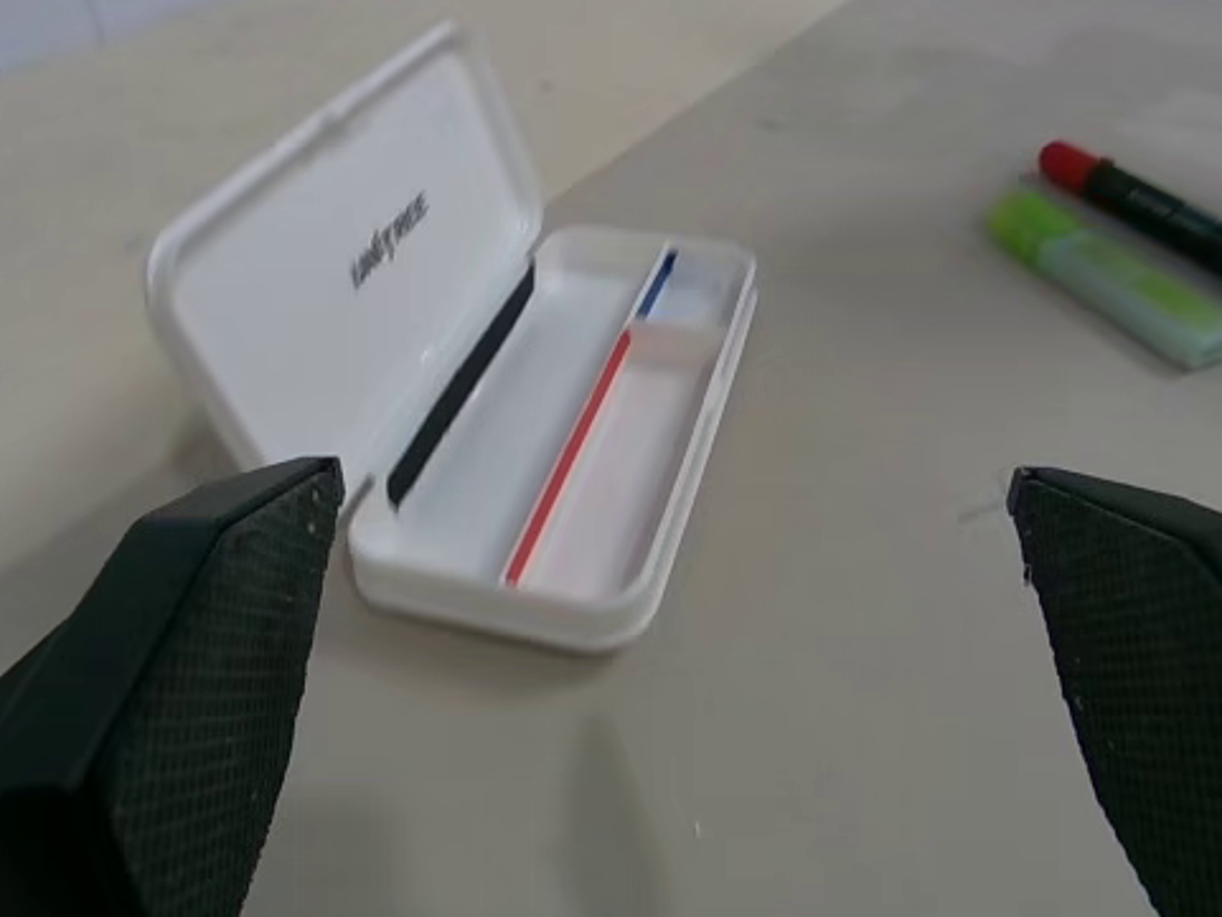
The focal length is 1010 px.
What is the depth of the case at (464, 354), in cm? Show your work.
Physical size ~ 13.6 cm
Edge pixels: (237, 176), (683, 525)
Size in pixels = sqrt((683 - 237)**2 + (525 - 176)**2) = 566 px
Distance from the camera = focal length * physical size / size in pixels = 1010 * 13.6 / 566 = 24.3 cm
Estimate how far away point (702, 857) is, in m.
0.204
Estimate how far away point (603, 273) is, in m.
0.377
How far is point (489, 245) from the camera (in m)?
0.333
